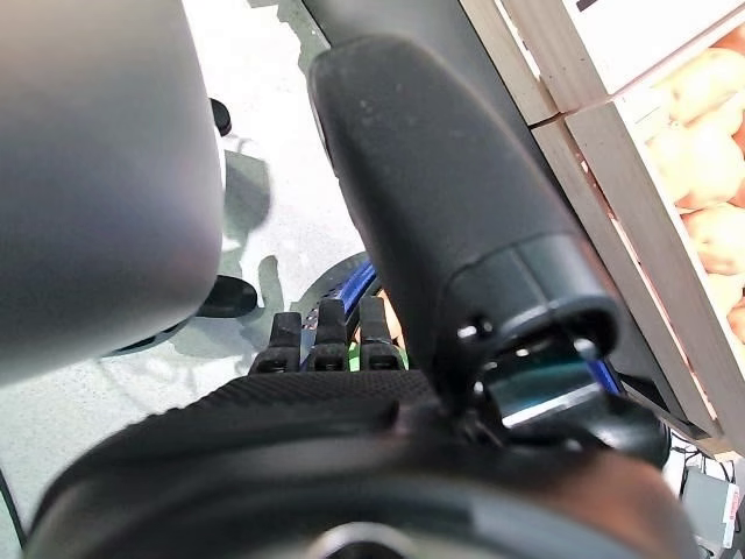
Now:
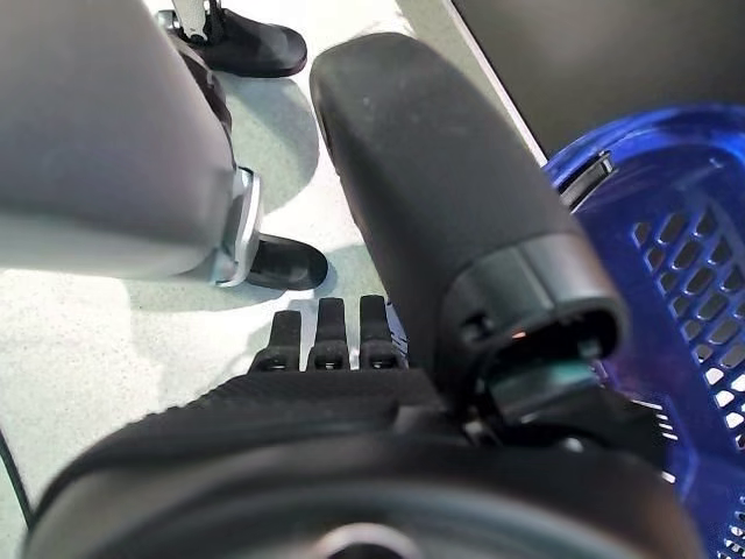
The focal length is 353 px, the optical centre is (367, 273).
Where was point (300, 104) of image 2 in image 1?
[228, 161]
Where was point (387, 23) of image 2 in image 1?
[299, 91]
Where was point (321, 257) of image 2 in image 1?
[252, 288]
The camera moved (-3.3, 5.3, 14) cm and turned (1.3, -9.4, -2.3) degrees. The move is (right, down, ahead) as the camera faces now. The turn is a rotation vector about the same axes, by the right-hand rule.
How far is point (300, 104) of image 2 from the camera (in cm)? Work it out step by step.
Same point in image 1: (228, 161)
Lens distortion: small
Without the rotation = (228, 161) rotated by (-1.3, 9.4, 2.3) degrees = (296, 171)
Shift in y = 171 − 104 = 67 px
Pixels from centre = 171 − 273 = -102 px
Depth = (focal length × move down − pixels from centre × move ahead) / shift = (353 × 5.3 − (-102) × 14) / 67 = (1870.9 − (-1428)) / 67 = 3298.9 / 67 = 49.2 cm
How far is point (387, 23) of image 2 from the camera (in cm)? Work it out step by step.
Same point in image 1: (299, 91)
Lens distortion: small
Without the rotation = (299, 91) rotated by (-1.3, 9.4, 2.3) degrees = (365, 102)
Shift in y = 102 − 23 = 79 px
Pixels from centre = 102 − 273 = -171 px
Depth = (focal length × move down − pixels from centre × move ahead) / shift = (353 × 5.3 − (-171) × 14) / 79 = (1870.9 − (-2394)) / 79 = 4264.9 / 79 = 54.0 cm
